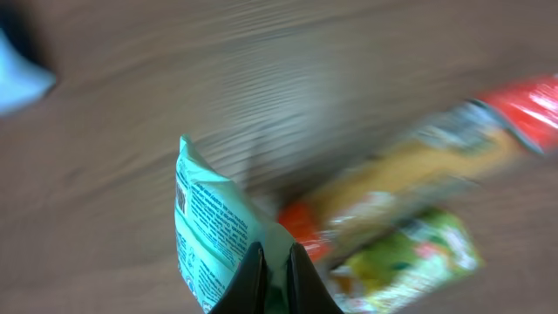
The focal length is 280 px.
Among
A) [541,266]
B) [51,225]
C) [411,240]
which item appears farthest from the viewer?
[51,225]

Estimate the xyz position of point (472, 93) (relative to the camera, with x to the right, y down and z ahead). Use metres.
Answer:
(0.198, -0.063, 0.284)

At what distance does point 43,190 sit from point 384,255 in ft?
1.24

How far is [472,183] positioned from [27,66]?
469 mm

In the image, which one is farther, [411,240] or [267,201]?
[267,201]

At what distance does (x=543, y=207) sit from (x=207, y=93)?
36.2 cm

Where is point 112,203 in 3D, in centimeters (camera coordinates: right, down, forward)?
(-18.5, 5.4, 31.7)

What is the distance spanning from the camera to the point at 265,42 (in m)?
0.30

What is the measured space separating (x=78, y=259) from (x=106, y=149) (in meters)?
0.13

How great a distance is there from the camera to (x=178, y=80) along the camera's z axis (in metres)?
0.31

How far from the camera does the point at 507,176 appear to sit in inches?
11.09

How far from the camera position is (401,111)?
0.950 feet

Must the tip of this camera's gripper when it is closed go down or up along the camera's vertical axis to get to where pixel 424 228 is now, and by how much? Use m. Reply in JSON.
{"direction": "down", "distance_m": 0.032}

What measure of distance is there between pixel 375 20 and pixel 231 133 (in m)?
0.19

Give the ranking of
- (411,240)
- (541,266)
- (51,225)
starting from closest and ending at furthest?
(411,240)
(541,266)
(51,225)

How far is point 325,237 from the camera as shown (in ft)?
0.83

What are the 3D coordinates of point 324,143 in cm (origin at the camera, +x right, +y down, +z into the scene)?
(5.0, -1.3, 29.7)

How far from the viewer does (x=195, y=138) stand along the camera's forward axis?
30.8 cm

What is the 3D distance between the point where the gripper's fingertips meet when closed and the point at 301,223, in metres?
0.17

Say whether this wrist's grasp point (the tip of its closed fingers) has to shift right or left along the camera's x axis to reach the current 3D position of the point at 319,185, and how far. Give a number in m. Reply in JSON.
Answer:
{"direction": "right", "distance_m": 0.045}

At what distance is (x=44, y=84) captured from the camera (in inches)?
12.35

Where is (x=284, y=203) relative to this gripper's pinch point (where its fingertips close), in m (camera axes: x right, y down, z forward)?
(0.009, 0.016, 0.206)

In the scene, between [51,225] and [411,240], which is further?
[51,225]

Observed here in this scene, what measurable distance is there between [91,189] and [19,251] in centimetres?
11.6

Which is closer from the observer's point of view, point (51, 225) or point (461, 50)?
point (461, 50)

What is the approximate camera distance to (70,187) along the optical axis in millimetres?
321

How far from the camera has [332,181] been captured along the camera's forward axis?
296 millimetres
